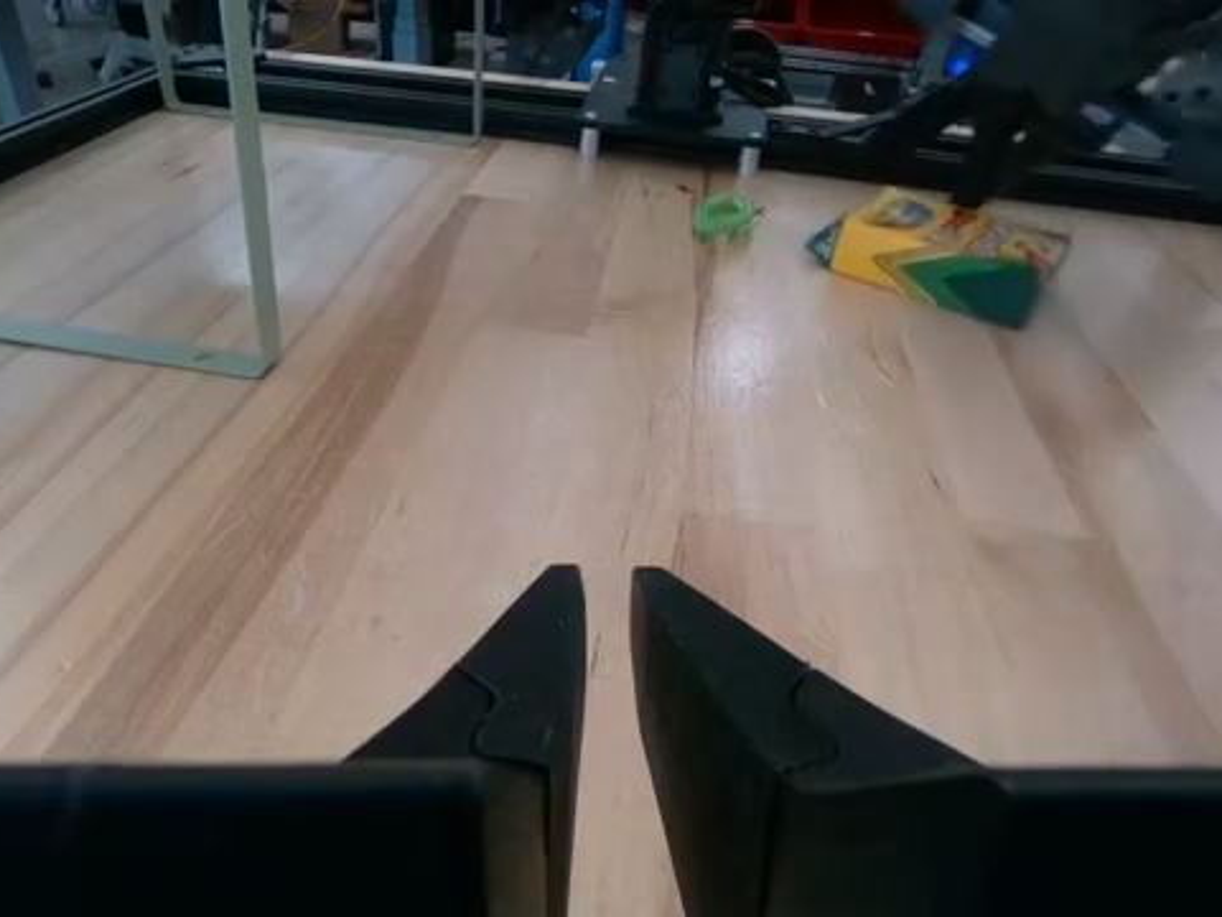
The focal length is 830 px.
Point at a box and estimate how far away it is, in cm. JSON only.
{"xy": [950, 255], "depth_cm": 39.1}
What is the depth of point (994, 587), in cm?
24.6
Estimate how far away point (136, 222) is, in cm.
42.4
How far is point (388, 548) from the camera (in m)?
0.244
